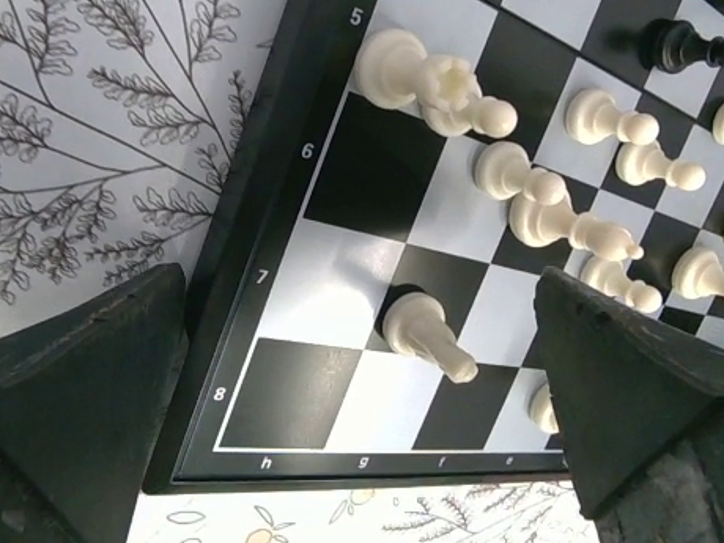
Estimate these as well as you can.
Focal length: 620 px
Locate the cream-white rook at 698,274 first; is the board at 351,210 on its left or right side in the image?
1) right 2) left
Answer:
2) left
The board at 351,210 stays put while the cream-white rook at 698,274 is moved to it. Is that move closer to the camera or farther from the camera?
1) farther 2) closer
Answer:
2) closer
